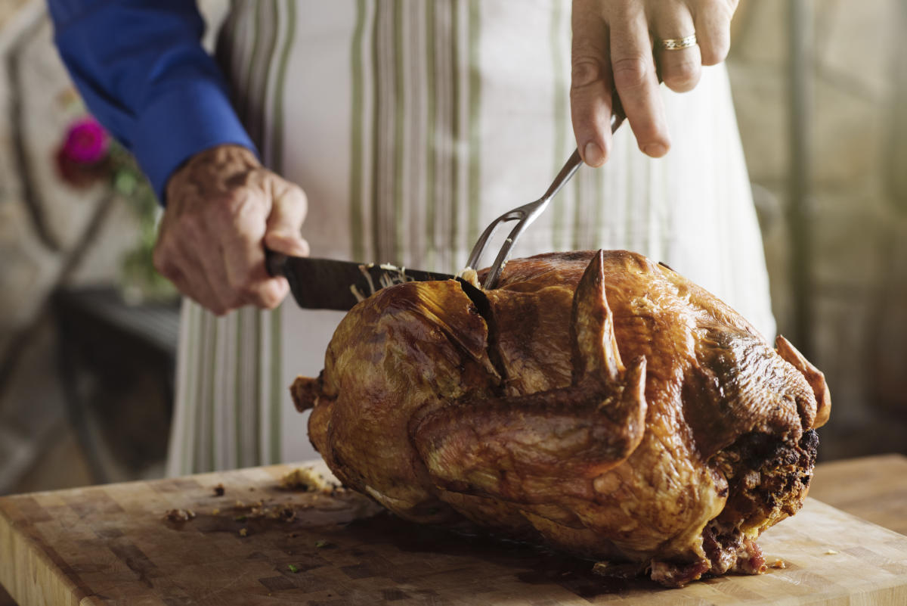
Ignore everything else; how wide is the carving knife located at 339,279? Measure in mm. ~40 mm
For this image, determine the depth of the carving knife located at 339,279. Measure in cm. ~124.3 cm
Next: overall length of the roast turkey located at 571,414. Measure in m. ~0.362 m
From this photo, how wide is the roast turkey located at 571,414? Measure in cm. ~20.7 cm
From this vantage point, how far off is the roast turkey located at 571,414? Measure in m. ~0.961 m
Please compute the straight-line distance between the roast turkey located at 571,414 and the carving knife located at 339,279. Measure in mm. ~343 mm
